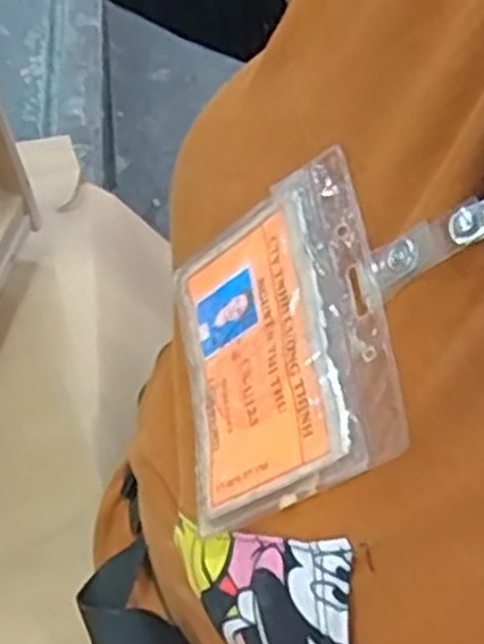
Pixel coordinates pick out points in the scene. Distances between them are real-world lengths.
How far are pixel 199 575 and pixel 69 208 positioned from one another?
21.35 inches

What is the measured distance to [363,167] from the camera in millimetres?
260

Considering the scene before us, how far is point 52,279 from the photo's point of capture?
28.68 inches

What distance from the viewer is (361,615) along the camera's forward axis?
0.217 m

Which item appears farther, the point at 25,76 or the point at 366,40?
the point at 25,76

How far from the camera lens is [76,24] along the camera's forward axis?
0.933m

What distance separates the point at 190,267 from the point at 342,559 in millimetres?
124

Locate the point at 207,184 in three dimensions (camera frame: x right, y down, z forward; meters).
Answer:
(-0.013, -0.049, 0.301)

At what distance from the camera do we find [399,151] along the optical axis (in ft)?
0.832

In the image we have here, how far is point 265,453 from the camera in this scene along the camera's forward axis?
251mm

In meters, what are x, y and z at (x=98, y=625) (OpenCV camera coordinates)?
(-0.057, 0.120, 0.330)

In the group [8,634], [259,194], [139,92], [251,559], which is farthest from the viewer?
[139,92]

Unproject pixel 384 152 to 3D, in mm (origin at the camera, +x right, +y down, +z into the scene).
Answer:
(43, -51, 257)

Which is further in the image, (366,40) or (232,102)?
(232,102)

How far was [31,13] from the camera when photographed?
3.068ft

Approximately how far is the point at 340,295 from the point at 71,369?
1.514 feet

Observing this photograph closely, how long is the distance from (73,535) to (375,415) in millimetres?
436

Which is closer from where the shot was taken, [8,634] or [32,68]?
[8,634]

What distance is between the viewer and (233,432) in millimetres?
266

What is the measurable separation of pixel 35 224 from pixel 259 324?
46.5cm

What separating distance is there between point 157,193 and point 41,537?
1.249m

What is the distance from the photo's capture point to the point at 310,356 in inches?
9.71

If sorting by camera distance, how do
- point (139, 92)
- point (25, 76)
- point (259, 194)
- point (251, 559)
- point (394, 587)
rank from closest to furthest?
point (394, 587), point (251, 559), point (259, 194), point (25, 76), point (139, 92)
